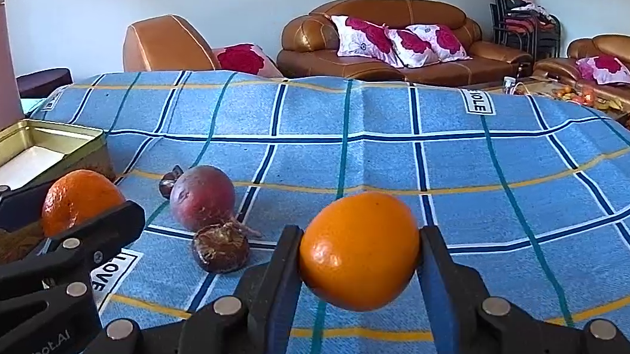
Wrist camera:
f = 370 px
Would you mind estimating how wide the smoother orange at [361, 251] is?

Side to side, the width of the smoother orange at [361, 251] is about 3.8 centimetres.

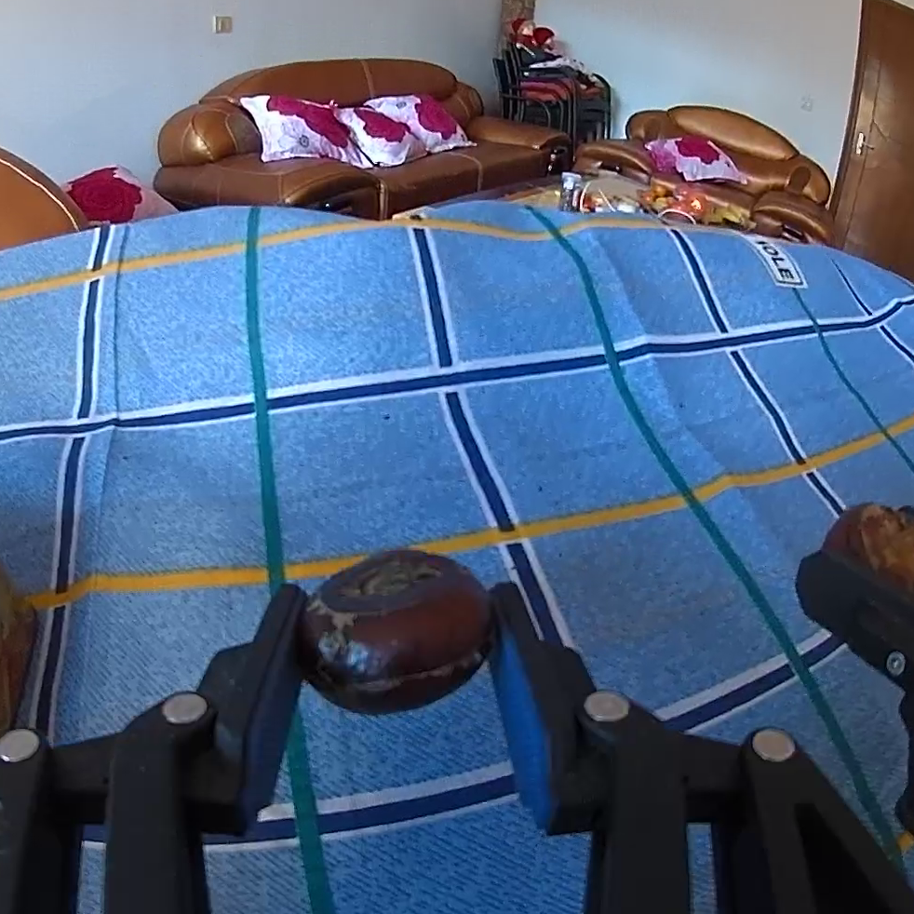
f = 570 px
Would you mind estimating how wide the dark brown round fruit at [396, 628] is?

Side to side, the width of the dark brown round fruit at [396, 628] is about 3.6 centimetres.

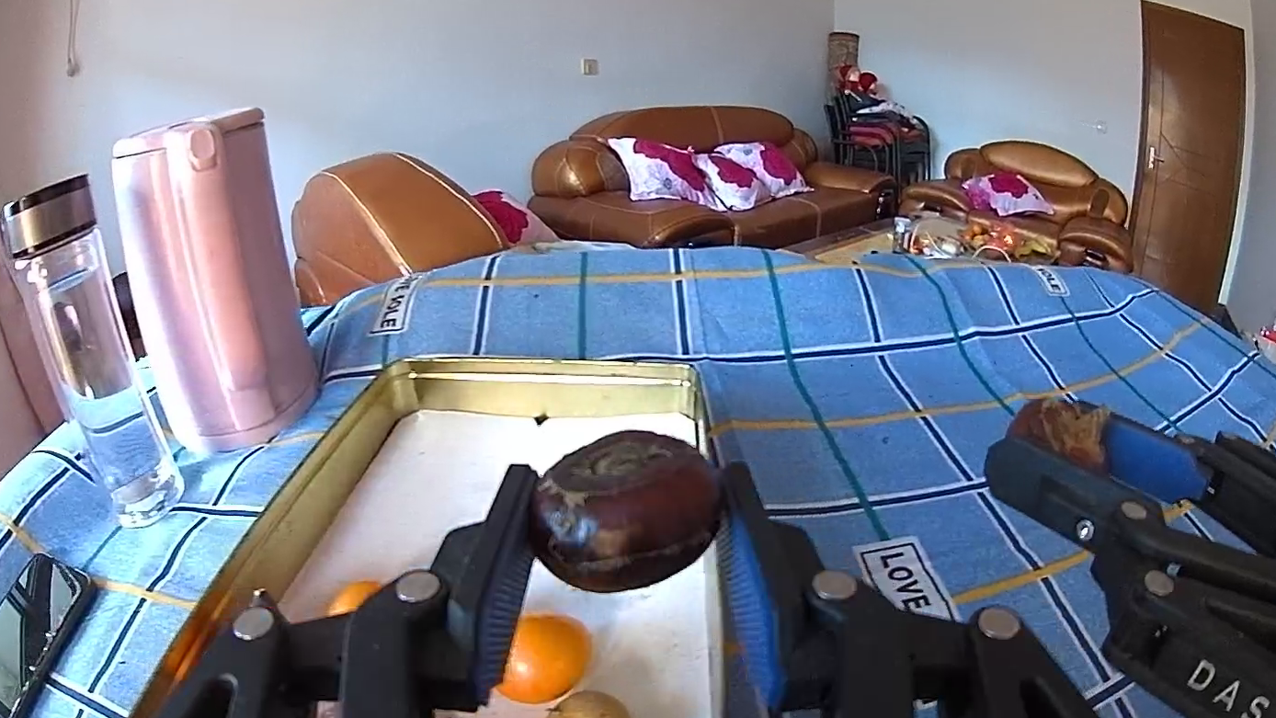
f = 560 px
Would you mind estimating how wide the dark brown fruit at [627, 510] is?

Side to side, the width of the dark brown fruit at [627, 510] is about 3.7 centimetres.

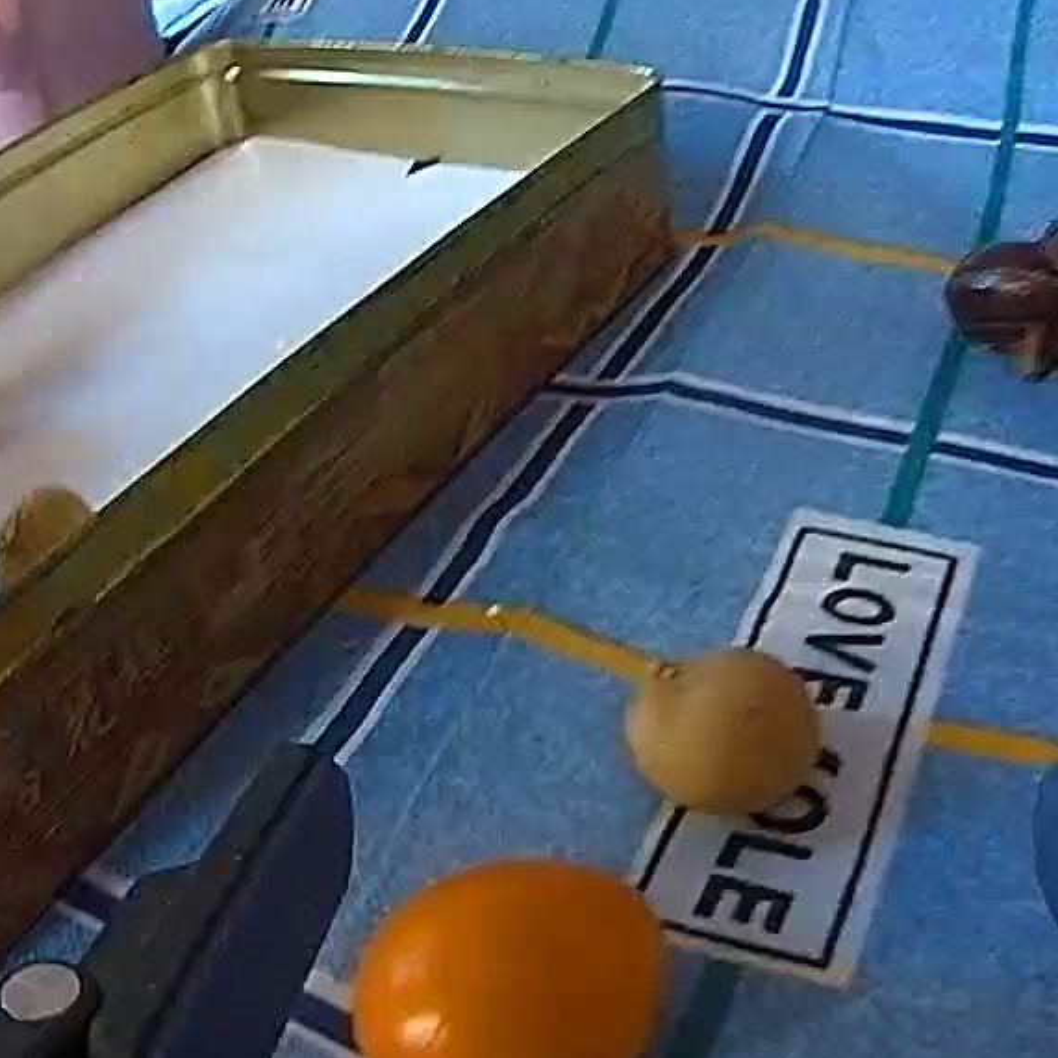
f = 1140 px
Would you mind estimating how wide the yellowish round fruit at [723, 729] is?

Side to side, the width of the yellowish round fruit at [723, 729] is about 2.9 centimetres.

